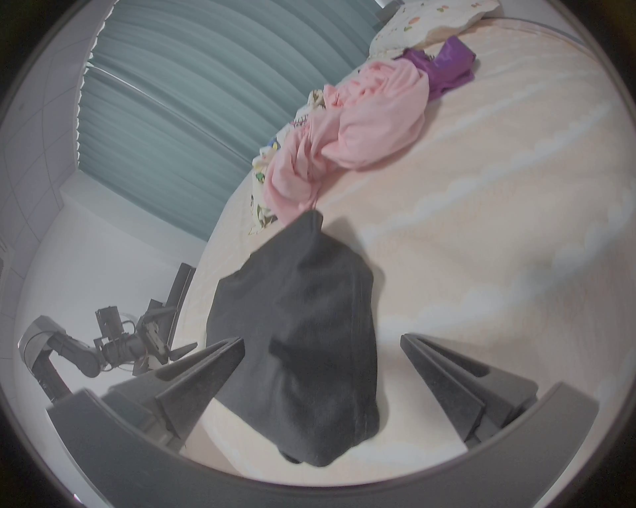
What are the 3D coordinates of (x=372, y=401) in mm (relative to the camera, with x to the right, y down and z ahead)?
(32, 86, 79)

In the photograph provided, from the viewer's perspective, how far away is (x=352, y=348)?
9.6 cm

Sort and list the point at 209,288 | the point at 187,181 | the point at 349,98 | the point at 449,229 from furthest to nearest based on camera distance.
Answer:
the point at 187,181
the point at 209,288
the point at 349,98
the point at 449,229

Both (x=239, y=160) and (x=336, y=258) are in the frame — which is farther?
(x=239, y=160)

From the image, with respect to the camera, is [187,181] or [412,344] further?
[187,181]

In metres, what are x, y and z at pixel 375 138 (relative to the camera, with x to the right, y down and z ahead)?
(0.055, -0.109, 0.137)

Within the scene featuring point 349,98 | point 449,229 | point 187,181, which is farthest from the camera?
point 187,181

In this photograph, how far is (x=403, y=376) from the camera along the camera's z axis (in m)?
0.078

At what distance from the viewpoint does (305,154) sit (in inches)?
7.06

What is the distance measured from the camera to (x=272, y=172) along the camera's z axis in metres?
0.200

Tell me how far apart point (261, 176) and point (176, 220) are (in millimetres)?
2676

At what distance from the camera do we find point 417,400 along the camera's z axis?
65mm

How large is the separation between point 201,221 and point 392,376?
105.94 inches

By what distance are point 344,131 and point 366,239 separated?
11.6cm

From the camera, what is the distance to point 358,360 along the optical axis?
0.092m

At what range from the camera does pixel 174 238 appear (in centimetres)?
205.4

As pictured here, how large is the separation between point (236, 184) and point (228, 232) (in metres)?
1.362

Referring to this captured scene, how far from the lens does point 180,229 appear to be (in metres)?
2.163

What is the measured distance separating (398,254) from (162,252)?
282.3 cm

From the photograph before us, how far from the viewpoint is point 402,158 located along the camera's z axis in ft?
0.491

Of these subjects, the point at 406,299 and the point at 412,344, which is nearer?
the point at 412,344

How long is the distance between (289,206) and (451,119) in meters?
0.218

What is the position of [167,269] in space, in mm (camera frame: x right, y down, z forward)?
(-2071, 210, 1893)
